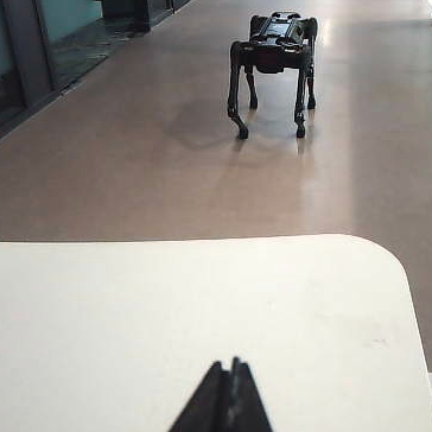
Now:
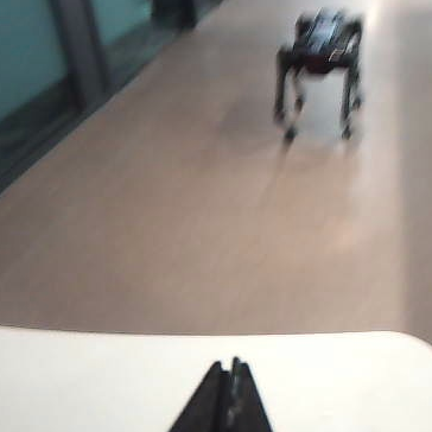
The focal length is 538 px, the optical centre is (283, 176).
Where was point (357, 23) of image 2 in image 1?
[313, 20]
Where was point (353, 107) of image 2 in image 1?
[307, 107]
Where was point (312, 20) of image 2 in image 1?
[267, 18]
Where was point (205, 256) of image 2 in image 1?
hidden
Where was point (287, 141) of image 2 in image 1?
[240, 140]
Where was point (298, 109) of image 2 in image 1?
[252, 109]
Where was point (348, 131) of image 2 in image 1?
[302, 129]
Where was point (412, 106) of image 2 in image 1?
[364, 109]
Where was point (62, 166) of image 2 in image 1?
[1, 162]
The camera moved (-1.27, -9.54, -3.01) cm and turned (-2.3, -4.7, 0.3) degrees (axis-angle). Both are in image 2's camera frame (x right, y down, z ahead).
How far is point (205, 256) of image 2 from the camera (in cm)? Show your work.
In image 1: hidden, so can't triangulate
Depth by eye ~ 167.5 cm
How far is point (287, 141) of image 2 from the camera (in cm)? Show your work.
In image 1: (240, 140)
Lens distortion: small
With the camera's turn undone = (240, 140) rotated by (2.3, 4.7, -0.3) degrees = (284, 118)
Disparity in y = 118 - 141 = -23 px
Pixels from centre = 118 - 176 = -58 px
Depth = (focal length * move down - pixels from centre * move ahead) / disparity = (538 * (-9.54) - (-58) * (-3.01)) / (-23) = (-5132.52 - 174.58) / (-23) = -5307.1 / (-23) = 230.7 cm
